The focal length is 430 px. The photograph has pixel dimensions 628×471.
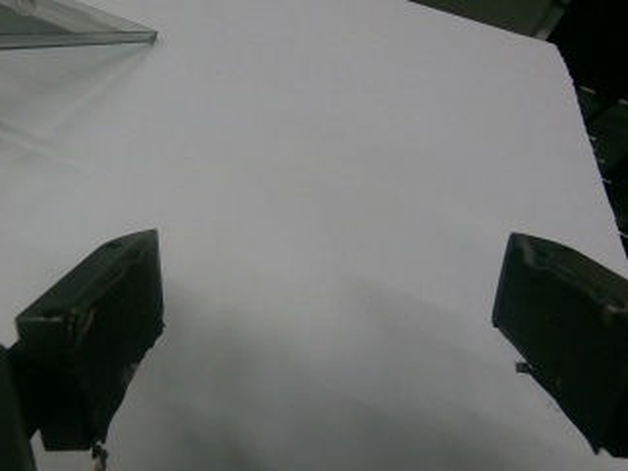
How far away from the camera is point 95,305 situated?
0.199 feet

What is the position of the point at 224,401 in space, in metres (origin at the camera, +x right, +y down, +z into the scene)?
(-0.024, 0.045, 0.115)

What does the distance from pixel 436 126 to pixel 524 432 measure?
0.162 metres

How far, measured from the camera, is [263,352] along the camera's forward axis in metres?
0.127

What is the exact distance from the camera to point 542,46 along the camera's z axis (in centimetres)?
37.6

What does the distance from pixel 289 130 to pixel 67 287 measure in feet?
0.511

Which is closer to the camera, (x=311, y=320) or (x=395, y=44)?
(x=311, y=320)

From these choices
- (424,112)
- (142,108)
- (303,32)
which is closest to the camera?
(142,108)

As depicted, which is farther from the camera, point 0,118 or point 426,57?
point 426,57

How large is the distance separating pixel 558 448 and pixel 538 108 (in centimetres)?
22.8

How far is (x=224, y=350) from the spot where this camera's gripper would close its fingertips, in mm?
41

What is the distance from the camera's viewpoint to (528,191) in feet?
0.724

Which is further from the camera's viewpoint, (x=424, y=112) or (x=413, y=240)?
(x=424, y=112)

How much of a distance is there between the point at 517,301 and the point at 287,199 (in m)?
0.102

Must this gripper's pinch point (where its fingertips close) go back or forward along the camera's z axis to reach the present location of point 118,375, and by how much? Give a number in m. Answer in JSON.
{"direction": "back", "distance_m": 0.044}

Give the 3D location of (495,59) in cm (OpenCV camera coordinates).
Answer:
(13.7, -13.3, 33.1)

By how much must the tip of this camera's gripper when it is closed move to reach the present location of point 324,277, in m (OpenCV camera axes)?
(0.002, 0.008, 0.039)

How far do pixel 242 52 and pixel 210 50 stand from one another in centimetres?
1.8

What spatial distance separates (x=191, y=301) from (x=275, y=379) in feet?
0.117

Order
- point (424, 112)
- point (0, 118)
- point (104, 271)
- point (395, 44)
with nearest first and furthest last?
point (104, 271) → point (0, 118) → point (424, 112) → point (395, 44)

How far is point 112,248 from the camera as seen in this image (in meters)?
0.075

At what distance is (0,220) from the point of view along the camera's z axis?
132mm

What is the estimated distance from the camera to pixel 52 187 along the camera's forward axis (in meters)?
0.147

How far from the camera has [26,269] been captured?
0.124m

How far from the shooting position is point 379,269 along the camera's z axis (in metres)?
0.160

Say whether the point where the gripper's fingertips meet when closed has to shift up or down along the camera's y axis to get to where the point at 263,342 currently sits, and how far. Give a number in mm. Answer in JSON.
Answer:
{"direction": "down", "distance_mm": 26}

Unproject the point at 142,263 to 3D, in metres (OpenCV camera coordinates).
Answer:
(-0.031, 0.005, 0.074)
